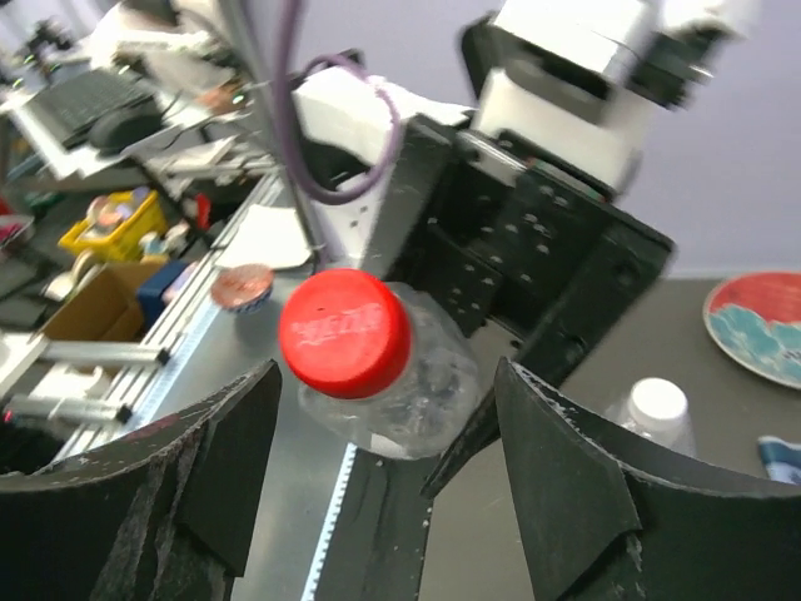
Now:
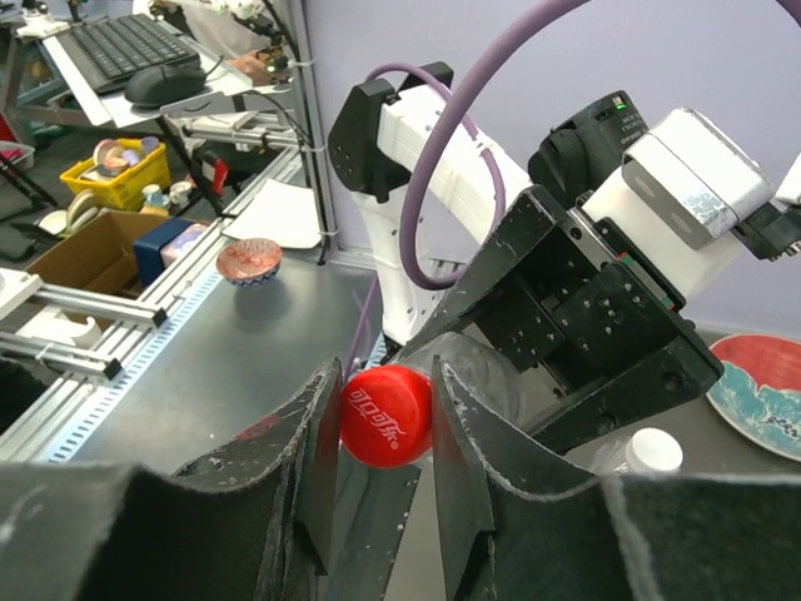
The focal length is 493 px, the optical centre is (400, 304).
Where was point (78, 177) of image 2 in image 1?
[76, 238]
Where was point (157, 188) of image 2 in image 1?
[154, 236]
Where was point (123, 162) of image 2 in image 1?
[117, 216]
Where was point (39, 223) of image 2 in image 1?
[47, 289]
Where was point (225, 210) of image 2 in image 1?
[215, 243]
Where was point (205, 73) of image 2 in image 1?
[164, 109]
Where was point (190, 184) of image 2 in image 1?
[186, 227]
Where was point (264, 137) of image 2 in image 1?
[243, 166]
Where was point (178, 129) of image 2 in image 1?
[160, 174]
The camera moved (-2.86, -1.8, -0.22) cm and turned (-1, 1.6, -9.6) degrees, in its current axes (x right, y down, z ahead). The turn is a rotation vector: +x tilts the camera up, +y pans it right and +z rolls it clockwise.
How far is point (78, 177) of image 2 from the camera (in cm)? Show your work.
Match in image 1: (76, 238)
Lens distortion: small
Without the rotation = (76, 238) rotated by (1, -1.6, 9.6) degrees = (72, 172)
Shift in x = 72 - 78 = -6 px, too small to triangulate
Depth ≈ 245.3 cm
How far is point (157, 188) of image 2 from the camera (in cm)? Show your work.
Match in image 1: (154, 236)
Lens distortion: small
Without the rotation = (154, 236) rotated by (1, -1.6, 9.6) degrees = (152, 184)
Shift in x = 152 - 157 = -5 px, too small to triangulate
Depth ≈ 249.1 cm
